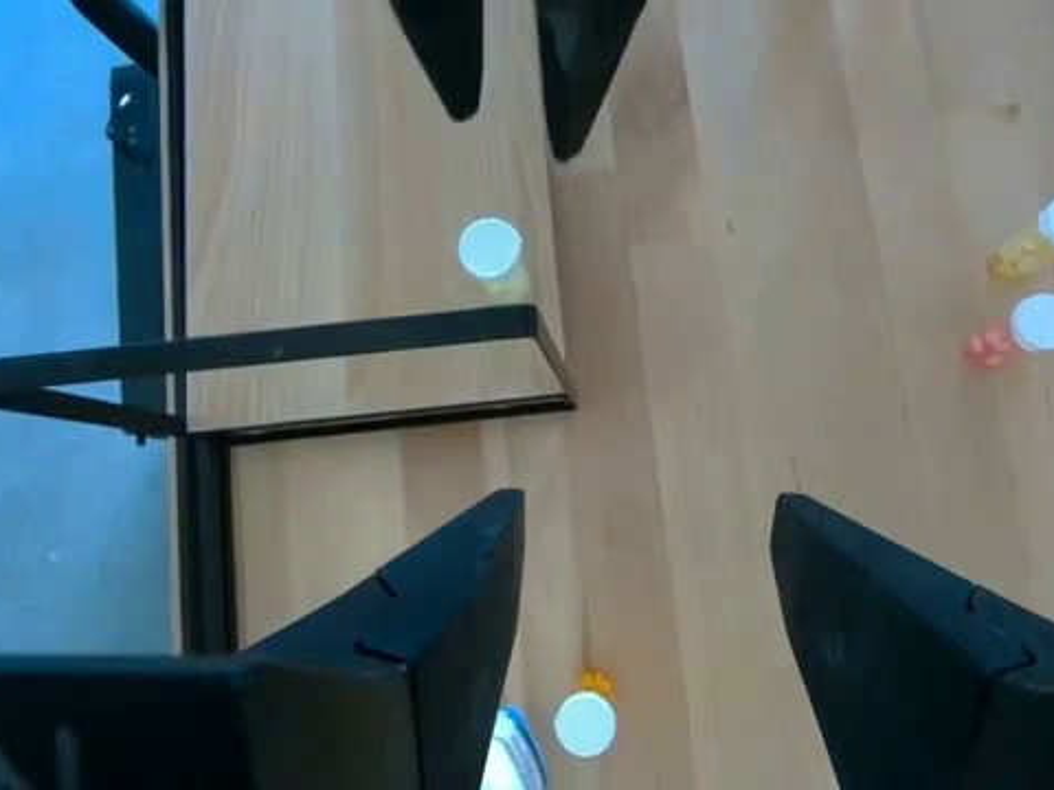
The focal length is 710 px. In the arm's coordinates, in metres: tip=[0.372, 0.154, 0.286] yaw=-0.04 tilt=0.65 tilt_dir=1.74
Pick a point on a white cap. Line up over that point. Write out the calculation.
White cap: at (585, 723)
Spot straight below the gripper: (692, 583)
Gap right in the picture ≈ -0.051 m
Gap up in the picture ≈ -0.063 m
Picture right, in the arm's axes = (cos(yaw), sin(yaw)) = (cos(-0.04), sin(-0.04)) = (0.999, -0.040)
Picture up, in the arm's axes = (-sin(yaw), cos(yaw)) = (0.040, 0.999)
Move = gap right × picture right + gap up × picture up = -0.051 × (0.999, -0.040) + (-0.063) × (0.040, 0.999) = (-0.053, -0.061) m
New position = tip + move = (0.372, 0.154) + (-0.053, -0.061) = (0.319, 0.093) m
Distance to move = √((-0.053)² + (-0.061)²) = 0.081 m
Already lined up (within 0.02 m)? 0.081 ≥ 0.02, so no
